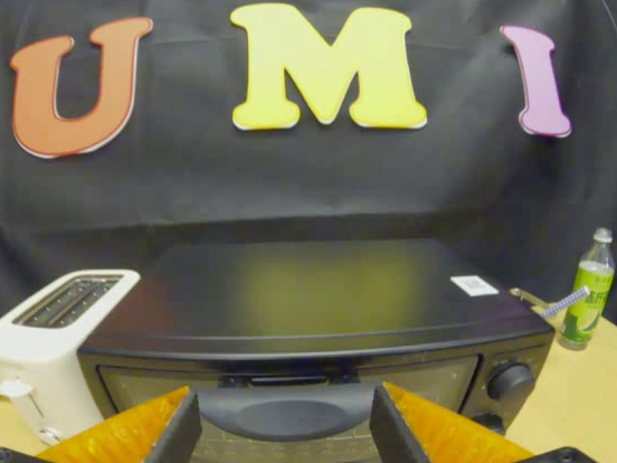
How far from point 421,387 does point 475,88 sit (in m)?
0.637

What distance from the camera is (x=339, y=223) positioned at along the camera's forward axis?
1.919 feet

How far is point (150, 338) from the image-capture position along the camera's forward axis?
0.638ft

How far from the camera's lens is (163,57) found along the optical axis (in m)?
0.541

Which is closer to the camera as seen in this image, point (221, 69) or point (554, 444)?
point (554, 444)

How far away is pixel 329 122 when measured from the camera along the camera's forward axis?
580mm

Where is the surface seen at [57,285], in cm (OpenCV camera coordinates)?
(-28.5, 6.4, 34.2)

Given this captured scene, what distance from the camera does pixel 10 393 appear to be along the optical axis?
19.8 centimetres

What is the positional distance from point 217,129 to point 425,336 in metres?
0.495

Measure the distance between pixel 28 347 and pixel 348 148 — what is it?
1.754 ft

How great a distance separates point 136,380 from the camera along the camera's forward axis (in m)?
0.186

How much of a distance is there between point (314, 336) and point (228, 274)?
12.5 centimetres

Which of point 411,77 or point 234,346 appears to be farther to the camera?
point 411,77

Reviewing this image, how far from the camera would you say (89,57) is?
0.519m

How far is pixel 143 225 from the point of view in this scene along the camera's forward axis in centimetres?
55.1

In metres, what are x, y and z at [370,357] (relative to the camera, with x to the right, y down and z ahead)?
(0.034, 0.077, 0.185)

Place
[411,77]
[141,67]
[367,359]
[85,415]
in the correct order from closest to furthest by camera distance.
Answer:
[367,359] < [85,415] < [141,67] < [411,77]

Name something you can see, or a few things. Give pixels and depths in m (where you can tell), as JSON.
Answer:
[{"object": "round knob", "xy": [511, 379], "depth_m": 0.187}, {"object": "clear bottle", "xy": [598, 285]}, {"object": "toaster oven", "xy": [309, 355], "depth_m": 0.183}, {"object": "small white sticker", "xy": [473, 285], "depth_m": 0.265}, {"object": "white slot toaster", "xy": [53, 349], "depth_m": 0.217}, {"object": "curved door handle", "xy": [286, 413], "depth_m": 0.159}]
